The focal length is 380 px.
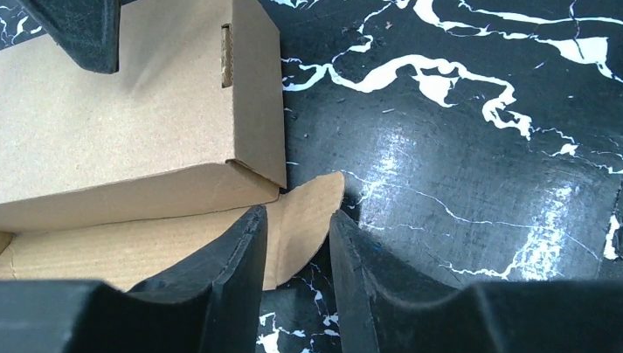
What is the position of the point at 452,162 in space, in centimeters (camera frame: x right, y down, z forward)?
(6.2, -0.6, 16.7)

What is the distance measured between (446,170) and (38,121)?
0.192m

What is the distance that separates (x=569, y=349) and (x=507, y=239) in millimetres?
136

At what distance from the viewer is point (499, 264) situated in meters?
0.152

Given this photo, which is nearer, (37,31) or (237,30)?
(237,30)

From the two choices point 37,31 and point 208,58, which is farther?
point 37,31

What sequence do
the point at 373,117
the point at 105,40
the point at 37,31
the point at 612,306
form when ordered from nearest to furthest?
the point at 612,306 → the point at 105,40 → the point at 373,117 → the point at 37,31

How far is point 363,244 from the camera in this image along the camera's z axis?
102mm

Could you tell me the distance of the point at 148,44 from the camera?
0.166 m

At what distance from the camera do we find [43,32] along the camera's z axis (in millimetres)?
278

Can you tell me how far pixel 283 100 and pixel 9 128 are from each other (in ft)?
0.450

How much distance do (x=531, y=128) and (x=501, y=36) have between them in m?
0.047

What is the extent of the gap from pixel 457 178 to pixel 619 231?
6.2cm

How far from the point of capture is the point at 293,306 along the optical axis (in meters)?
0.171

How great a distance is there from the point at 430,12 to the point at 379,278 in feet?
0.516

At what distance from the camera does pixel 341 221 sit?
0.124 meters

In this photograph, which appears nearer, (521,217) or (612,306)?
(612,306)

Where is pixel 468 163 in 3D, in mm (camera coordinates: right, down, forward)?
(68, -6, 165)

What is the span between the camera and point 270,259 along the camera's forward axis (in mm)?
171

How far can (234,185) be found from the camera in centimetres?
16.0

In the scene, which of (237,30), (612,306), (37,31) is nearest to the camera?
(612,306)

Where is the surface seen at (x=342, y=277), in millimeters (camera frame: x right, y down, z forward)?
(8, 27, 100)

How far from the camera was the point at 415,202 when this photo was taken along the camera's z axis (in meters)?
0.167
